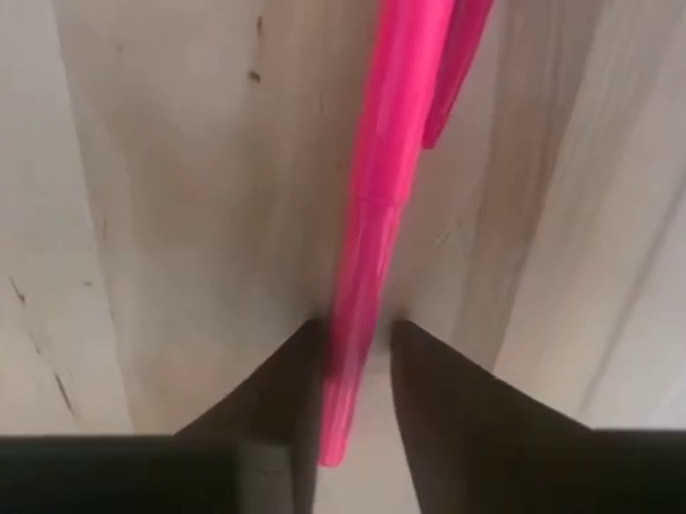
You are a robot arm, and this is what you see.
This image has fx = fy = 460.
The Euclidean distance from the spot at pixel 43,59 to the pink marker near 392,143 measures 63 mm.
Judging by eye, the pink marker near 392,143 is 80 mm from the camera.
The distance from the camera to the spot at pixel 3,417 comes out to 116 mm.
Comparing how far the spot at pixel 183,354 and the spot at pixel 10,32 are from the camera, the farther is the spot at pixel 183,354.
